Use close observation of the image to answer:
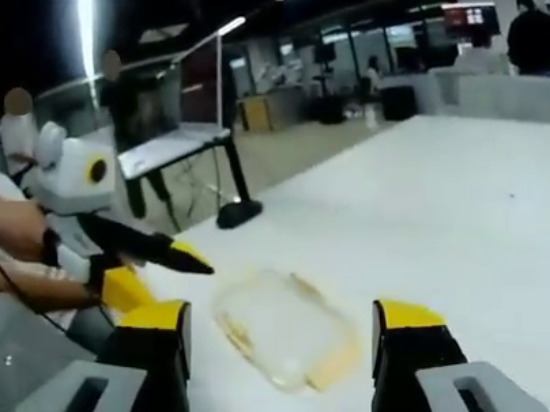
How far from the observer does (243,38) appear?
473.2cm

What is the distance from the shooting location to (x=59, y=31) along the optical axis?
246.9 centimetres

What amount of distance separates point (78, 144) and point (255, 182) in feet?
8.98

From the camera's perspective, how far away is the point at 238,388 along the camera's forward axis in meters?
0.24

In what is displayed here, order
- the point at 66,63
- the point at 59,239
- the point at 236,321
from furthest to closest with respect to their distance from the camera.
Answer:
the point at 66,63
the point at 236,321
the point at 59,239

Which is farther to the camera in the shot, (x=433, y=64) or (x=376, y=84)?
(x=376, y=84)

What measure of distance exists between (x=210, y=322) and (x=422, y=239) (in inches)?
12.25

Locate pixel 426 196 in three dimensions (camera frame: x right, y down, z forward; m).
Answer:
(0.283, -0.011, 0.486)

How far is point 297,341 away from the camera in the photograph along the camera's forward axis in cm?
28.4

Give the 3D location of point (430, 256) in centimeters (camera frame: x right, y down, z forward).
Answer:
(20.8, 7.4, 34.5)

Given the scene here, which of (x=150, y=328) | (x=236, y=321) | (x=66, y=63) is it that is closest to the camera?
(x=150, y=328)

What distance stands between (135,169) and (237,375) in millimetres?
515

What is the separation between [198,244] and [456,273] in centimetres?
43.0

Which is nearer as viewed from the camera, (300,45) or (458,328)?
(458,328)

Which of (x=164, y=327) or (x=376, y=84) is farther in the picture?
(x=376, y=84)

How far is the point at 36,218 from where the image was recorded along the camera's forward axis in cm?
19.3

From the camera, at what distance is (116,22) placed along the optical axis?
3098 millimetres

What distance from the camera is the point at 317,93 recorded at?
15.620 feet

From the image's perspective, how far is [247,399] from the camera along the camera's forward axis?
229 millimetres

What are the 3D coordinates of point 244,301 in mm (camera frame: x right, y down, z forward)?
(-40, 125, 362)

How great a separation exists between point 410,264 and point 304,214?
242 millimetres

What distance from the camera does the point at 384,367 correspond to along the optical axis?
0.07 meters

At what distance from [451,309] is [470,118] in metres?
0.93
